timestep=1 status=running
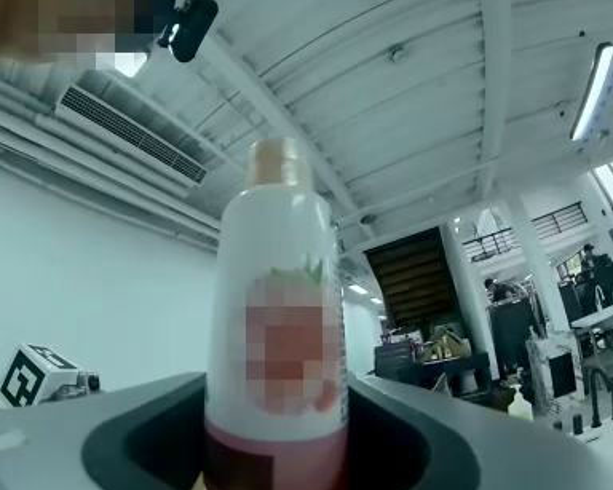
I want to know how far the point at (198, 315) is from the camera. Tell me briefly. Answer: 2.38 m.
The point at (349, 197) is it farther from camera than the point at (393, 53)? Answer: yes
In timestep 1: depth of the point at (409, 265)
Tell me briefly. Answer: It's roughly 4.22 m from the lens.
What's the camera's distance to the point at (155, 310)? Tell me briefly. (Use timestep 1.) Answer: Roughly 1.95 m from the viewpoint.
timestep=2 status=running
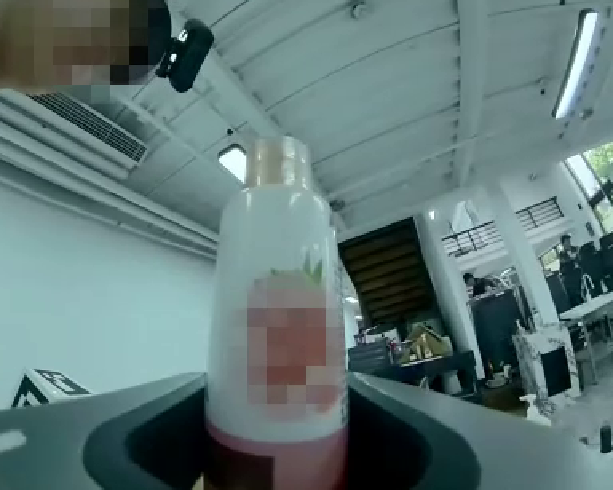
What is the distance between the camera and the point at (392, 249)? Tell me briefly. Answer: The depth is 3.97 m.
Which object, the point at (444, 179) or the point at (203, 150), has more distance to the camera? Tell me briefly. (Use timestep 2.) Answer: The point at (444, 179), I'd say.
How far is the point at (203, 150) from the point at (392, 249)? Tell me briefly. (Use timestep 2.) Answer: 3.22 m or so.
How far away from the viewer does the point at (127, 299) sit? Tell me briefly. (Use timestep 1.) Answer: The point at (127, 299) sits about 1.74 m away.
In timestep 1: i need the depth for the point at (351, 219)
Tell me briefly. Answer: It's about 3.41 m away.
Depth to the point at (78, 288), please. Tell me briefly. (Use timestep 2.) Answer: The point at (78, 288) sits about 1.43 m away.
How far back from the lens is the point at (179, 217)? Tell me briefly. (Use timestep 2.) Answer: Its depth is about 2.16 m.
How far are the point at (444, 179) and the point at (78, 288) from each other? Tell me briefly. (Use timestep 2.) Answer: That's roughly 4.21 m.
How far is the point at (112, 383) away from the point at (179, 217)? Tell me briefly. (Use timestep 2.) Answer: They're about 1.61 m apart.
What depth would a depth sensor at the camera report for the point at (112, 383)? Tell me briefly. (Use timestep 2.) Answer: It's about 1.40 m away.
